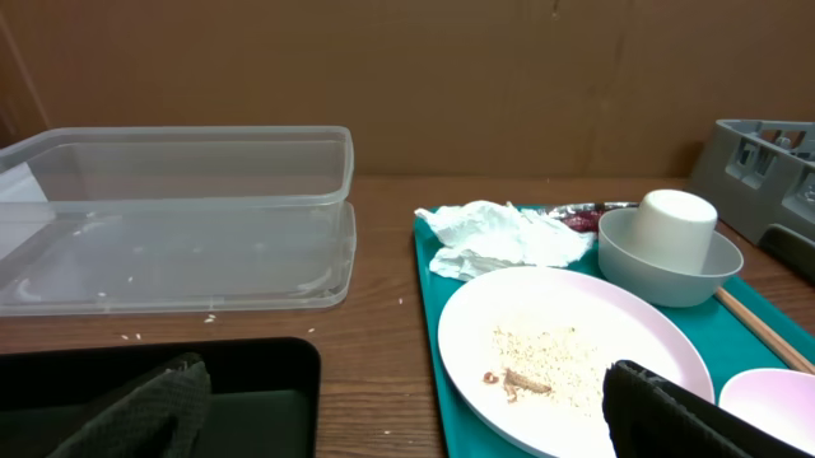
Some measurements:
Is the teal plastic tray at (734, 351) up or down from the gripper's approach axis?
Down.
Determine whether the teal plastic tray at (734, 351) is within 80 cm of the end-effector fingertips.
Yep.
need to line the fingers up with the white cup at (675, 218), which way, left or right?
Right.
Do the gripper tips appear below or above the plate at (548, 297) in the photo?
Below.
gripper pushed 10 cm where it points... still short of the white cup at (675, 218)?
Yep.
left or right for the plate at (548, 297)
Right.
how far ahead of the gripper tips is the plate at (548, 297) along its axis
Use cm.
~22.4 cm.
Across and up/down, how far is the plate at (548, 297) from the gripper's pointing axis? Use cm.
12.0 cm right / 13.6 cm down.
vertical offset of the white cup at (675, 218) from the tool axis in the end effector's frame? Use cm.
7.0 cm down.
